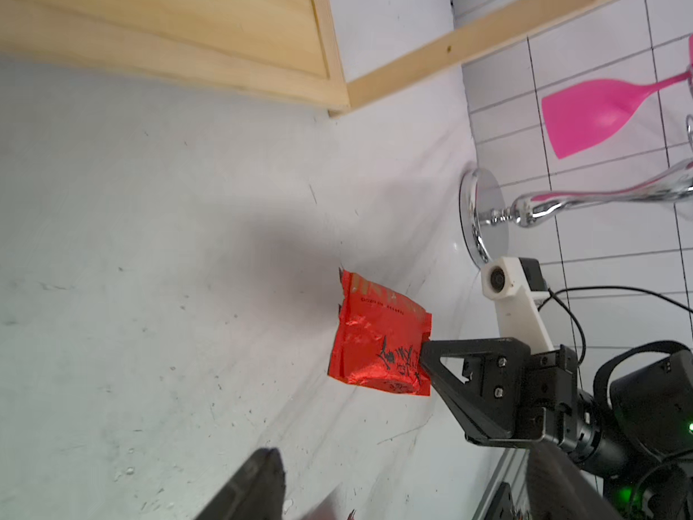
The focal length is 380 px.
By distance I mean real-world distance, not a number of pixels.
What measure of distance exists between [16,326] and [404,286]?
0.294 meters

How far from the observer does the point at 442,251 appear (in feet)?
1.549

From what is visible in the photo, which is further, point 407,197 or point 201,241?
point 407,197

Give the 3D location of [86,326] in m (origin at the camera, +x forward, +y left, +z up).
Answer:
(0.183, 0.112, -0.027)

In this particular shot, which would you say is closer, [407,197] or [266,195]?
[266,195]

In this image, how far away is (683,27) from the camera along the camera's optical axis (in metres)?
0.462

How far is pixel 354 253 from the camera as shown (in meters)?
0.332

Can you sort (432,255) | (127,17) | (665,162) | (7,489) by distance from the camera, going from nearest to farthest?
(7,489) < (127,17) < (432,255) < (665,162)

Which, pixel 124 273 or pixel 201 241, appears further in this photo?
pixel 201 241

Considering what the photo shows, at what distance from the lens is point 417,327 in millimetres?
252

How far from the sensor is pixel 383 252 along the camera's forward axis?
367mm

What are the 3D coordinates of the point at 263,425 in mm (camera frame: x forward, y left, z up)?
(248, 49, -96)

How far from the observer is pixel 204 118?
23.6cm

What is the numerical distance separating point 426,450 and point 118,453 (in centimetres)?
29.8

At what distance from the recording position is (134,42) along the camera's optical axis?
18.5 centimetres

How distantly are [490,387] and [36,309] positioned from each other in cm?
24.2

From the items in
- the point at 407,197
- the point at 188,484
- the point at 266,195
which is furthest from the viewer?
the point at 407,197

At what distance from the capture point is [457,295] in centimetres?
49.4

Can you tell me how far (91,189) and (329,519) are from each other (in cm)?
24.9

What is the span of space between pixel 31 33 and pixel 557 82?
0.646 meters

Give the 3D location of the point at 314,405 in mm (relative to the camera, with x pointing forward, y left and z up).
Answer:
(282, 20, -98)

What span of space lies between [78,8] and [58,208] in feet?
0.256

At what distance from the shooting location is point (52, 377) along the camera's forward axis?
174 mm
